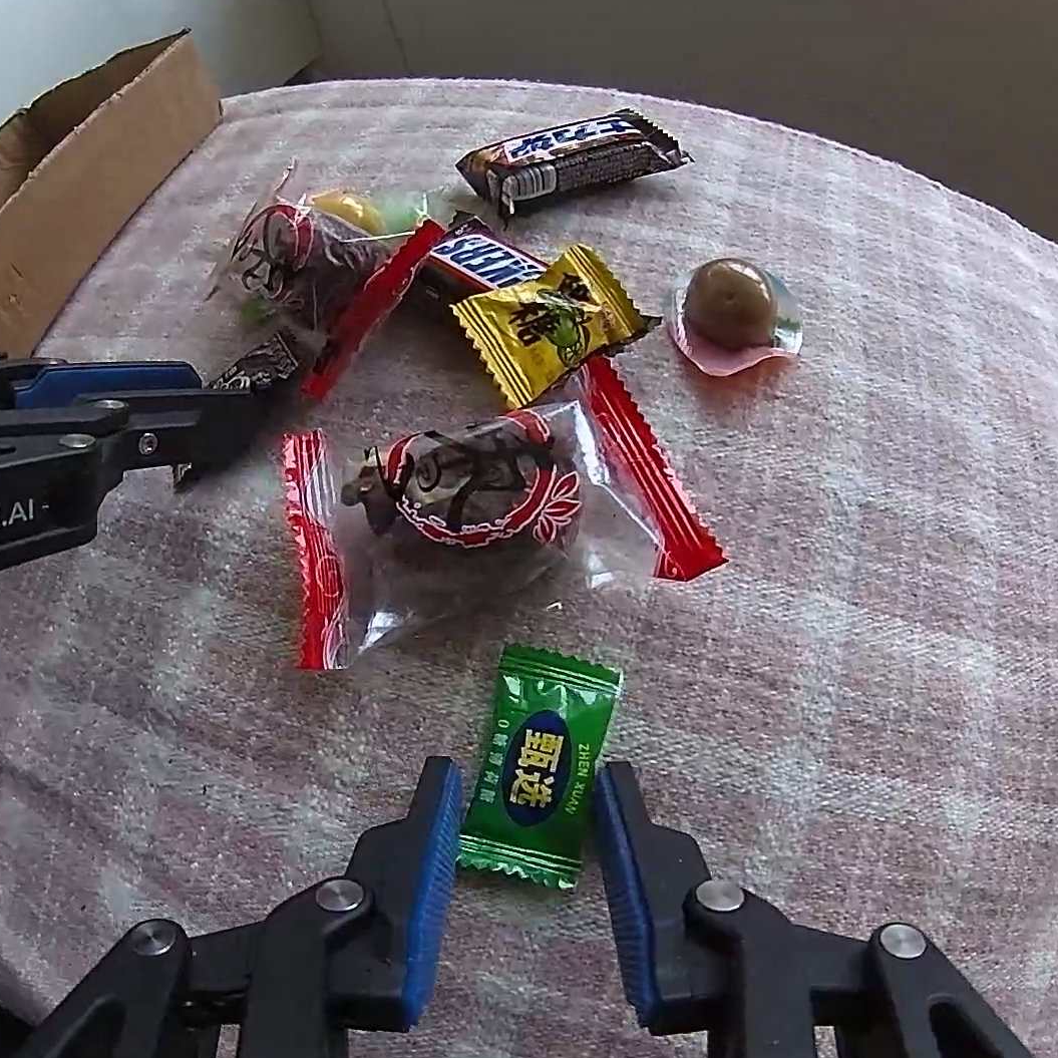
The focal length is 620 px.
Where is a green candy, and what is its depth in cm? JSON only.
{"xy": [551, 710], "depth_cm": 12.3}
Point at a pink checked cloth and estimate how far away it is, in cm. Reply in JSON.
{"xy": [979, 688], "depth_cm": 12.4}
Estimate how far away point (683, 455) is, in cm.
14.7
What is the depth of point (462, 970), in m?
0.115
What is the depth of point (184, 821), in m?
0.127
